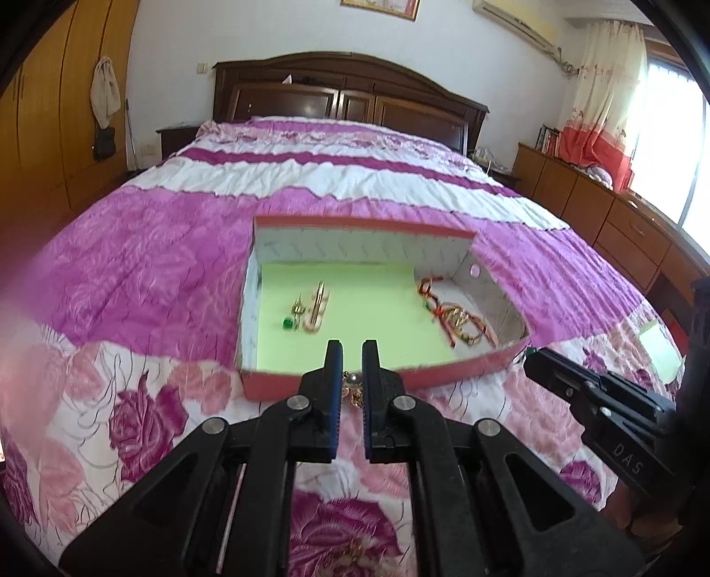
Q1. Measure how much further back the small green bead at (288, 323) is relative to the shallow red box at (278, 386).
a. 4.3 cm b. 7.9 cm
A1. b

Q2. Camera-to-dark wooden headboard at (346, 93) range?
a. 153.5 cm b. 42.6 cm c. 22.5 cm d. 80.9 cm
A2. a

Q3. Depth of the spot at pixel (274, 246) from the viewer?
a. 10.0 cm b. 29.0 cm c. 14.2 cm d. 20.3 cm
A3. b

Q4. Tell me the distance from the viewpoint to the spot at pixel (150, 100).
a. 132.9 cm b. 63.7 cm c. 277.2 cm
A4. a

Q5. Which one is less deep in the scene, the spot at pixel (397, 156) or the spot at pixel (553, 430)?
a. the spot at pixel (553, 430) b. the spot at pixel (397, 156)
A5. a

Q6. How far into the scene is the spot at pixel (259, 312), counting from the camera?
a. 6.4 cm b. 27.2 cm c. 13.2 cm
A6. b

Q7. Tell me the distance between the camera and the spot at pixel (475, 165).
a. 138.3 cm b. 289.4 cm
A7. a

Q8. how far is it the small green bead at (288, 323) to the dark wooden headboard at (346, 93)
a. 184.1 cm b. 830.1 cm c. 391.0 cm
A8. a

